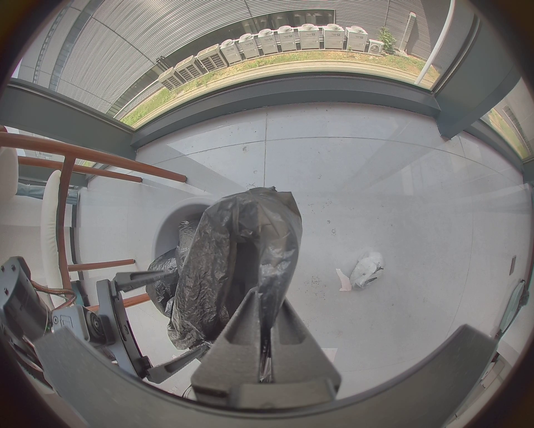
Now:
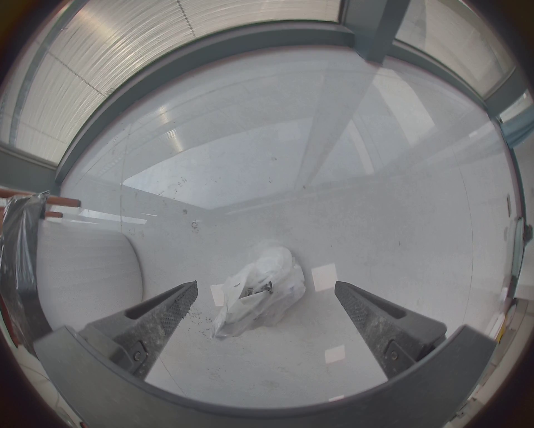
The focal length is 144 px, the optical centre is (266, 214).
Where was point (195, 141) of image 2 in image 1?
[339, 175]
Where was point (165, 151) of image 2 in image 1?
[315, 172]
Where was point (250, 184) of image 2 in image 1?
[369, 215]
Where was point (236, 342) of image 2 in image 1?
[337, 296]
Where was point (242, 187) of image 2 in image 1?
[365, 215]
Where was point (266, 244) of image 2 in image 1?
[369, 247]
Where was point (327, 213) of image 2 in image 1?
[398, 239]
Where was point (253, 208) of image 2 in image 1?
[368, 228]
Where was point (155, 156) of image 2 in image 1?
[305, 172]
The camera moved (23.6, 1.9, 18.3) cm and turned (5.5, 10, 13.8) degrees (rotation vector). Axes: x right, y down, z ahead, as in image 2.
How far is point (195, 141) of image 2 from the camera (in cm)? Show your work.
Match in image 1: (339, 175)
Lens distortion: too large to triangulate
Depth by eye ~ 22.5 cm
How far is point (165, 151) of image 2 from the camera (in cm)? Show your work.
Match in image 1: (315, 172)
Lens distortion: too large to triangulate
Depth by eye ~ 23.1 cm
